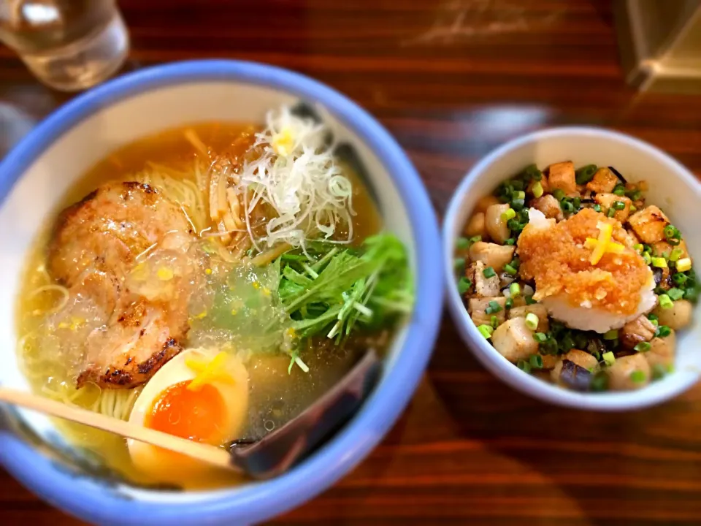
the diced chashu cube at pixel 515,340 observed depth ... 350 mm
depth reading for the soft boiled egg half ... 322 mm
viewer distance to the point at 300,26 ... 455 mm
